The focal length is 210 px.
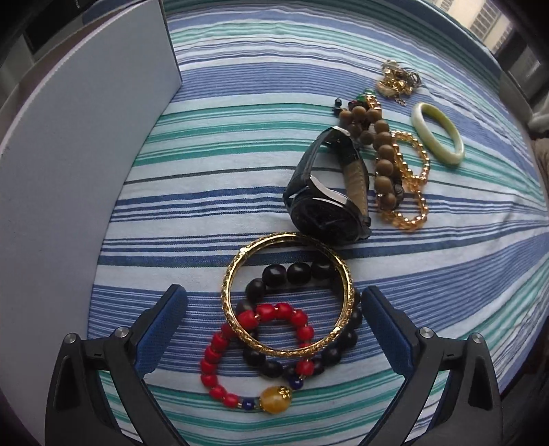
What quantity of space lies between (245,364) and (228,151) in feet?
0.39

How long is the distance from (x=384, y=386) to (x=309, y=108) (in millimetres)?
194

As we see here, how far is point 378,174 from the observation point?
11.7cm

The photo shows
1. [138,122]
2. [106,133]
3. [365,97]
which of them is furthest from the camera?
[365,97]

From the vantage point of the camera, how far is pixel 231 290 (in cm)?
10.0

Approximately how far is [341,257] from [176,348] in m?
0.10

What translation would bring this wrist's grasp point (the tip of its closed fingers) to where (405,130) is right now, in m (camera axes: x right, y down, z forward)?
(0.113, -0.116, 0.008)

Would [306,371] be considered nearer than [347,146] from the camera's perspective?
Yes

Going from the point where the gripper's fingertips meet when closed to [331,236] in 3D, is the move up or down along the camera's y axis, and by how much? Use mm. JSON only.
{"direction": "up", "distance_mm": 30}

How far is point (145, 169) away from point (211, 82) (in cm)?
8.9

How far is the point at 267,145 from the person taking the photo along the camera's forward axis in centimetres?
12.2

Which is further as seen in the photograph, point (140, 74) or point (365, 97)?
point (365, 97)

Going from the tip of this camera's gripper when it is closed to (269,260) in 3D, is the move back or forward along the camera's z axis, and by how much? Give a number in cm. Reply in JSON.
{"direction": "back", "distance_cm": 2.5}

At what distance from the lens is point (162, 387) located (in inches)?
3.23

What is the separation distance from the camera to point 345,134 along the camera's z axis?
0.355 feet

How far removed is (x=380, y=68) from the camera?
0.537 ft

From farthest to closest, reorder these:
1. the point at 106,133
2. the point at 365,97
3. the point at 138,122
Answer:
the point at 365,97
the point at 138,122
the point at 106,133

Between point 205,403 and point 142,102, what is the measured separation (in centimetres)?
17.4

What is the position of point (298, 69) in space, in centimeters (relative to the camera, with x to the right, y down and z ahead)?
(2.3, -13.9, 14.7)

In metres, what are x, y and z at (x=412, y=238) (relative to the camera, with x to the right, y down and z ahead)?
(0.090, 0.007, 0.114)

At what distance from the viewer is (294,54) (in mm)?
155

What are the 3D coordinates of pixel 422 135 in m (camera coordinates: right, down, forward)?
(0.127, -0.078, 0.133)

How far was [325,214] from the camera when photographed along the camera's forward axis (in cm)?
9.2

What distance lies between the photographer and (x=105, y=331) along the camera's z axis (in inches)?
3.42

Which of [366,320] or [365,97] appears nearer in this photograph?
[366,320]

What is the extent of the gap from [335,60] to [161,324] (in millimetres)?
250

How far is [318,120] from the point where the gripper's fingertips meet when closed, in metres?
0.11
